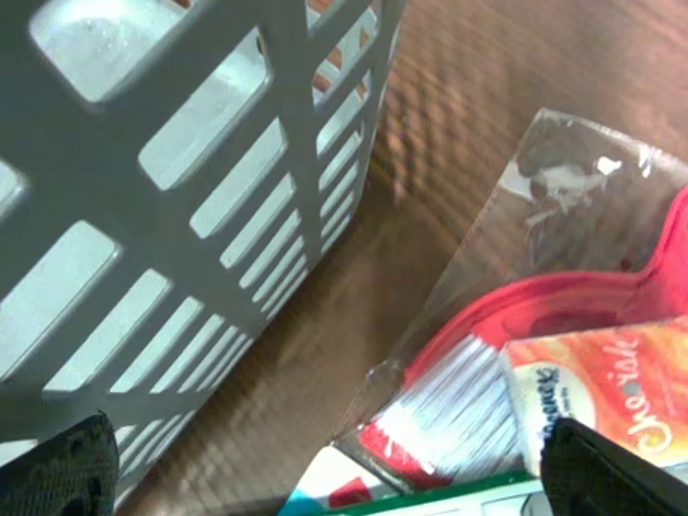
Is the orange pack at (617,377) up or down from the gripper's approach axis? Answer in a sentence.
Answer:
To aim directly at the orange pack at (617,377), the end effector must shift, in its own frame, down.
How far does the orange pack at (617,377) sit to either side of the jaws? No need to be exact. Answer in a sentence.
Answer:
To be in line with the orange pack at (617,377), the fingertips should slide 11 cm right.
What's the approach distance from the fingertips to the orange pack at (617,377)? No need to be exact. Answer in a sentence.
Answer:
For the fingertips to be even with the orange pack at (617,377), the arm must advance 8 cm.
